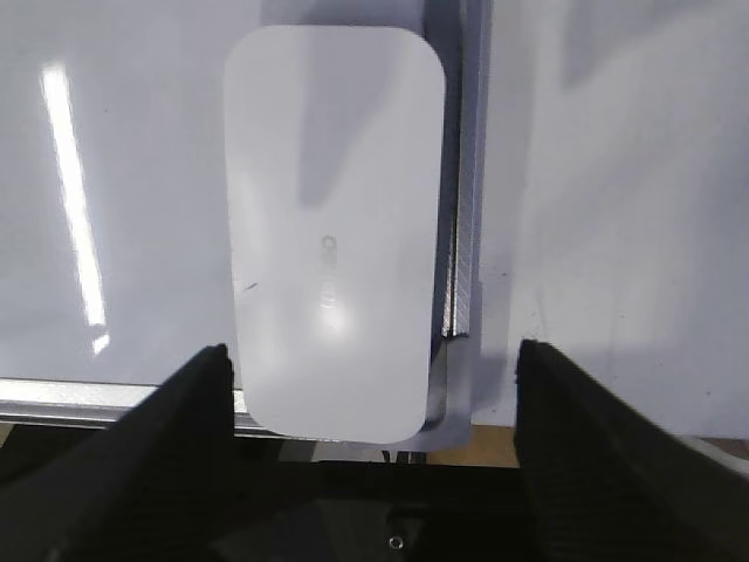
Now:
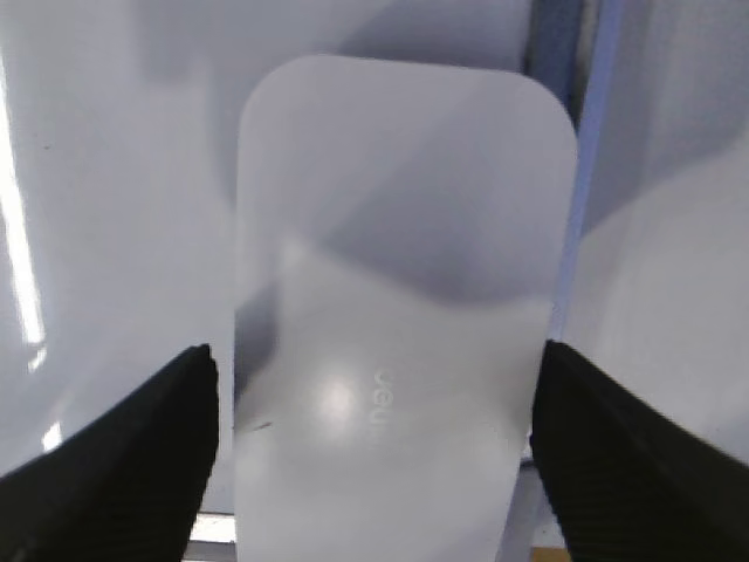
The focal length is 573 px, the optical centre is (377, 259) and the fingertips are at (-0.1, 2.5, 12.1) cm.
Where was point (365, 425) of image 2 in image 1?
[319, 275]
